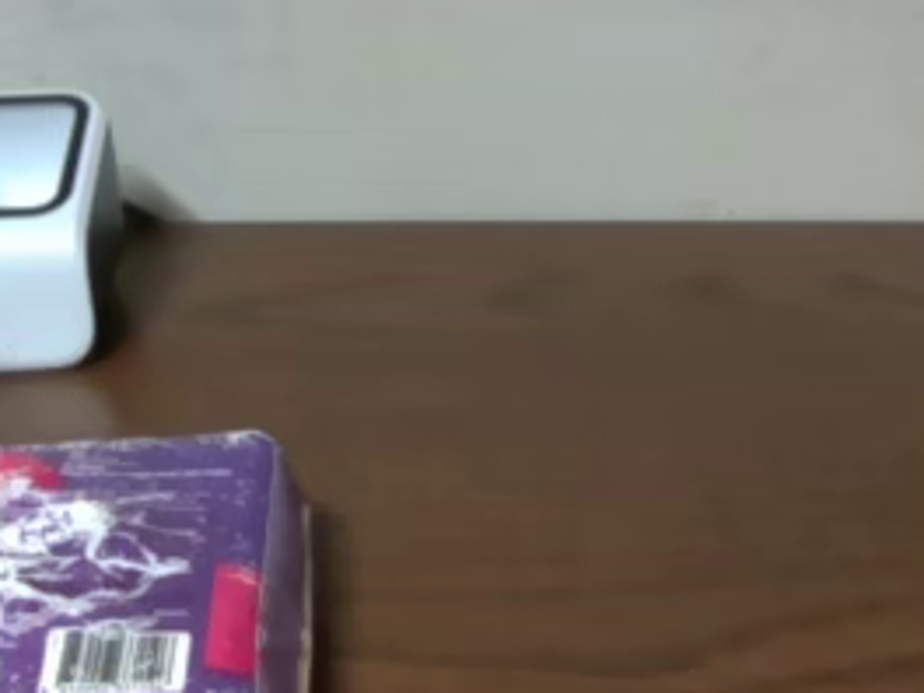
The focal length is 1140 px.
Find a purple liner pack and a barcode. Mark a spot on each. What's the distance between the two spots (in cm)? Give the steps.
Purple liner pack: pixel (50, 617), depth ≈ 26.4 cm
Barcode: pixel (103, 663), depth ≈ 25.4 cm
Offset in the image plane ≈ 1.7 cm
Depth offset = 26.4 - 25.4 = 1.0 cm
Distance = sqrt(offset in the image plane^2 + depth offset^2) = sqrt(1.7^2 + 1.0^2) = 2.0 cm
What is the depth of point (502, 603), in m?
0.353
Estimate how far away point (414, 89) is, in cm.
57.6
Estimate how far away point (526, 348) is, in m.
0.492
